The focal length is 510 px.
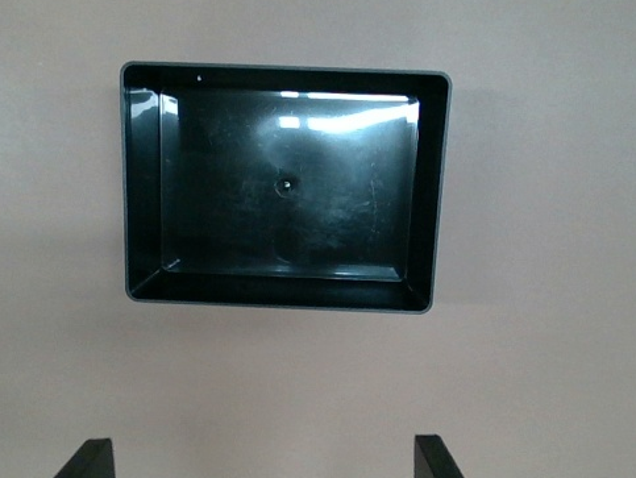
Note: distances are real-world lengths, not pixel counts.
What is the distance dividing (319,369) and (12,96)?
49.3 cm

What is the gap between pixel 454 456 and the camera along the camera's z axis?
2.153 feet

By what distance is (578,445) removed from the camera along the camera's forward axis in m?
0.653

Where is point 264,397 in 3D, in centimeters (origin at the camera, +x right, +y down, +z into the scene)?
(-6.9, 20.3, 64.2)

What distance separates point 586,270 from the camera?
0.619 m

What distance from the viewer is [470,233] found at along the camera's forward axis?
613 millimetres

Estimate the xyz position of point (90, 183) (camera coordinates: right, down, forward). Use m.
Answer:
(-0.274, -0.066, 0.604)

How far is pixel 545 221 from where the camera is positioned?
611mm

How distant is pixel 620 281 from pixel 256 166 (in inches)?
18.03

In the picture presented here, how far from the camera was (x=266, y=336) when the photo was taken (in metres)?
0.631

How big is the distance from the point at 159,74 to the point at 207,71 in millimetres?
50

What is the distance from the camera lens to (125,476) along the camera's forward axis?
0.658 m

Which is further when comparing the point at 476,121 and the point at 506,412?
the point at 506,412

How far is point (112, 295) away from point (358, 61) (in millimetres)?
408

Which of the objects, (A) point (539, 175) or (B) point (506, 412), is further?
(B) point (506, 412)

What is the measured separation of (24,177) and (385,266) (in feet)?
1.473

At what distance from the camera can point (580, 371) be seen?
2.094 ft

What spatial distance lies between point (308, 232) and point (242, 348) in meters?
0.168

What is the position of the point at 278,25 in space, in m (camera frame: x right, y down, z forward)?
(-0.045, -0.239, 0.578)

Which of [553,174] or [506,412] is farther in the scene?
[506,412]

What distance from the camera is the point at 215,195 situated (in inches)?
23.85
